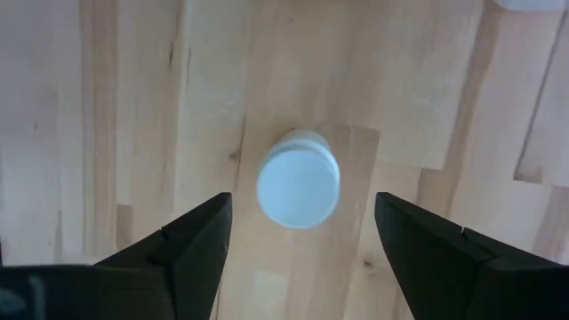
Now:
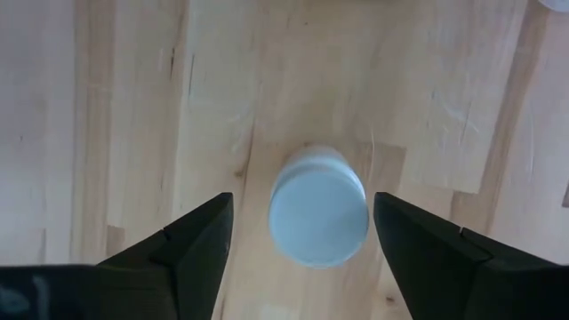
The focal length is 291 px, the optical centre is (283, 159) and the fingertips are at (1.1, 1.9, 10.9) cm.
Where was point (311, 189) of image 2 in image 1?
[292, 166]
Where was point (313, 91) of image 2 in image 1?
[297, 81]
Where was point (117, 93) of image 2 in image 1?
[122, 85]
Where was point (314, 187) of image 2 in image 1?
[295, 163]
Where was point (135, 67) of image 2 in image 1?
[137, 60]
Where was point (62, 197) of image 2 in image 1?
[74, 181]
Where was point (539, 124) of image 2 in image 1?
[494, 108]
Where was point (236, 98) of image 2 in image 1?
[228, 88]
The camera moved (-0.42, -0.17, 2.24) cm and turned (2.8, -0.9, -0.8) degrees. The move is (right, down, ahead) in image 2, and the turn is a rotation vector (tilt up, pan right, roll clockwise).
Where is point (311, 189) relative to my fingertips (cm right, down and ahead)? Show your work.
Match in image 1: (292, 166)
Lens distortion: small
Without the rotation = (292, 166) rotated by (-2.8, 0.9, 0.8) degrees = (296, 180)
Parallax in x = 296 − 311 = -15 px
Pixels from centre = 296 − 283 = 13 px
Depth = (focal length × move right − pixels from centre × move ahead) ÷ parallax = (291 × (-0.42) − 13 × 2.24) ÷ (-15) = (-122.22 − 29.12) ÷ (-15) = -151.34 ÷ (-15) = 10.1 cm
Right of the camera = (x − centre x) × depth ÷ focal length = (311 − 283) × 10.1 ÷ 291 = 1.0 cm
Down from the camera = (y − centre y) × depth ÷ focal length = (189 − 159) × 10.1 ÷ 291 = 1.0 cm
Offset = (right, down, depth) − fingertips = (1.0, 1.0, 10.1) − (1.1, 1.9, 10.9) = (-0.1, -0.9, -0.8) cm
Is that point where the fingertips would close? maybe
